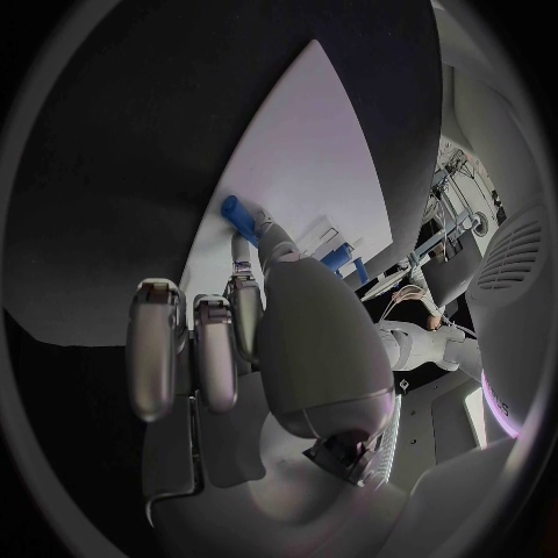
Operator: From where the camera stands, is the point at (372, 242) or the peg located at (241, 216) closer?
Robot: The closer one is the peg located at (241, 216).
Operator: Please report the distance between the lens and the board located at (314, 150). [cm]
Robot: That's 9.5 cm.
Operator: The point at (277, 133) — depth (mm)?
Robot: Roughly 78 mm.
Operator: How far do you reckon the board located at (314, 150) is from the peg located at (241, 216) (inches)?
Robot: I'd say 2.6 in.
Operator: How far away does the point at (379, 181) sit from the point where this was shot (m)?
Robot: The depth is 0.142 m.
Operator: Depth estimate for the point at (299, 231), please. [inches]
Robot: The camera is 6.6 in from the point at (299, 231).
